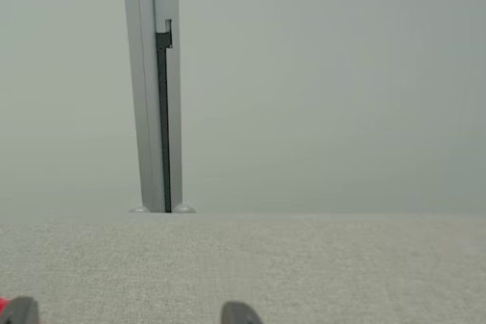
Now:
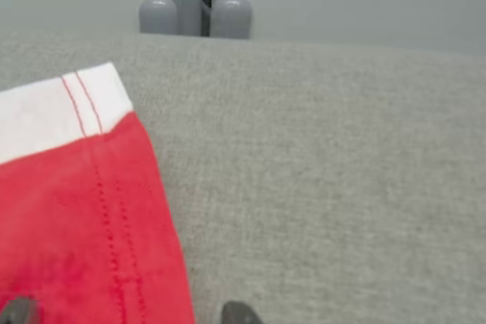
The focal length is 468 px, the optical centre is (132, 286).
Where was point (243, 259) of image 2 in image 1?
[190, 264]
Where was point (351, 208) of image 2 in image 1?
[229, 251]
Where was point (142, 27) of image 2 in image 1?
[135, 225]
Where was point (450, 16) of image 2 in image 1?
[316, 208]
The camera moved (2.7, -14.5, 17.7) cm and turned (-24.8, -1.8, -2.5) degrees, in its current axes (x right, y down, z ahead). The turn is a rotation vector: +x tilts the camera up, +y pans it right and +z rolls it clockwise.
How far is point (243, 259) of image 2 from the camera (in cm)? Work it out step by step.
Same point in image 1: (190, 264)
Lens distortion: small
Without the rotation = (190, 264) rotated by (24.8, 1.8, 2.5) degrees = (219, 45)
Shift in y = 45 - 259 = -214 px
Pixels from centre = 45 - 286 = -241 px
Depth = (focal length · move down - pixels from centre · move ahead) / shift = (468 · (-14.5) - (-241) · 17.7) / (-214) = (-6786 - (-4265.7)) / (-214) = -2520.3 / (-214) = 11.8 cm
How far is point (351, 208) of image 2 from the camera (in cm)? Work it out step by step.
Same point in image 1: (229, 251)
Lens distortion: small
Without the rotation = (229, 251) rotated by (24.8, 1.8, 2.5) degrees = (266, 30)
Shift in y = 30 - 208 = -178 px
Pixels from centre = 30 - 286 = -256 px
Depth = (focal length · move down - pixels from centre · move ahead) / shift = (468 · (-14.5) - (-256) · 17.7) / (-178) = (-6786 - (-4531.2)) / (-178) = -2254.8 / (-178) = 12.7 cm
